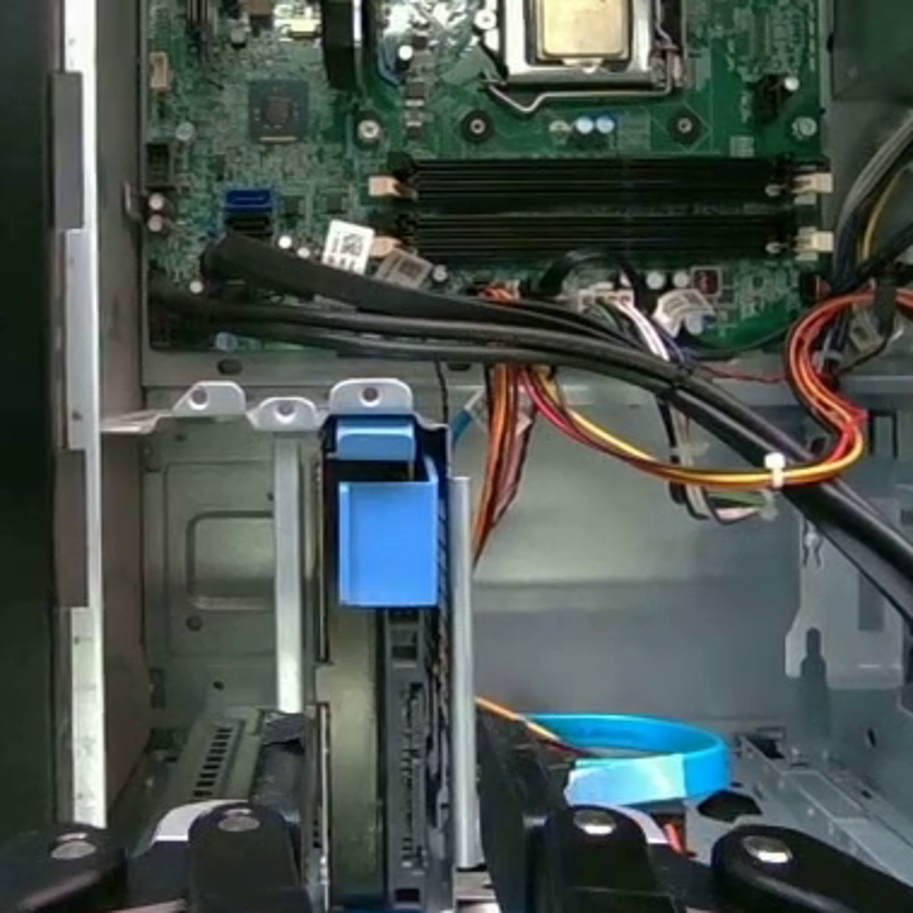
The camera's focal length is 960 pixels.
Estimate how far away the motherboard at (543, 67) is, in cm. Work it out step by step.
Actual span ≈ 24.5 cm
Edges: (143, 67), (820, 67)
Apparent span = 820 − 143 = 677 px
Depth = focal length × actual span ÷ apparent span = 960 × 24.5 ÷ 677 = 34.7 cm
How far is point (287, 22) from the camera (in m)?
0.343
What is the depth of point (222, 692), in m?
0.355
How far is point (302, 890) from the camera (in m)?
0.093
